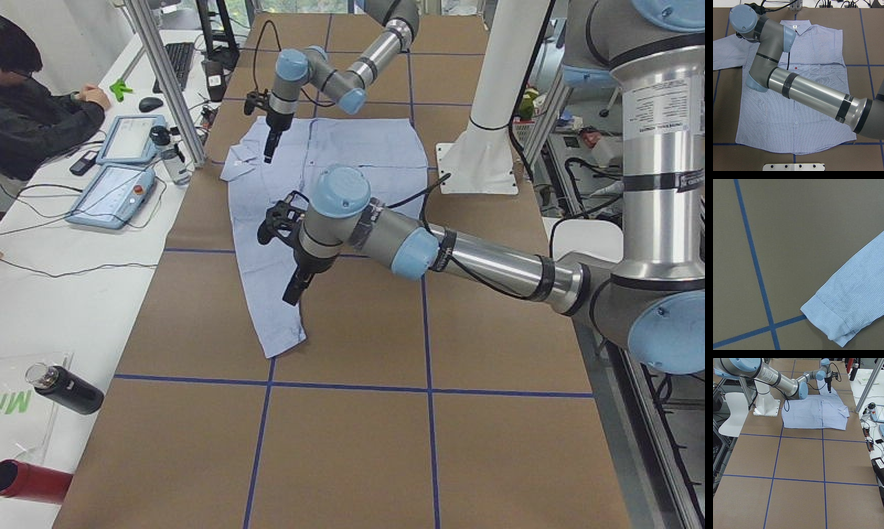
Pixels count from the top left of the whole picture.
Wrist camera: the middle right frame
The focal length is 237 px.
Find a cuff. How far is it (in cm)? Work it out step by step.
Location: (829, 320)
Edge pixels: (806, 302), (848, 340)
Apparent span = √((848 - 806)² + (340 - 302)²) = 57 px
Real span ≈ 11.3 cm
Distance from the camera = focal length · real span / apparent span = 237 · 11.3 / 57 = 47.0 cm
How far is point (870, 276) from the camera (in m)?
0.496
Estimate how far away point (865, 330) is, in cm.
46.9
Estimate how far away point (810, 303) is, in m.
0.480
